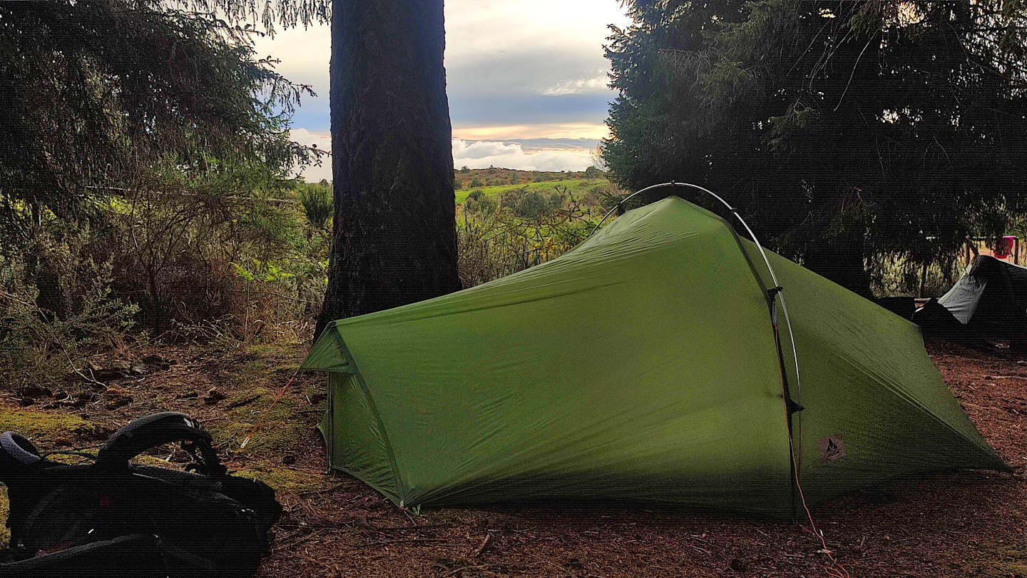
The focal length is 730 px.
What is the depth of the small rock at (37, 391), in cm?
445.7
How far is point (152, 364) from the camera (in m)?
5.289
